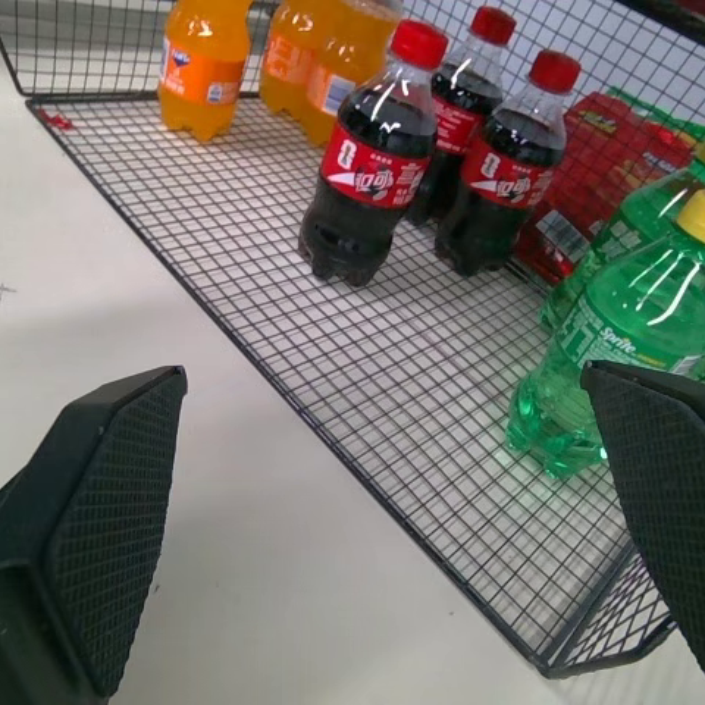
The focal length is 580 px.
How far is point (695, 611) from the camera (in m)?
0.07
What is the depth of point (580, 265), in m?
0.41
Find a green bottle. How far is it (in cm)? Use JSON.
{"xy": [646, 312], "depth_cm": 25.8}
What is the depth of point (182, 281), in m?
0.35
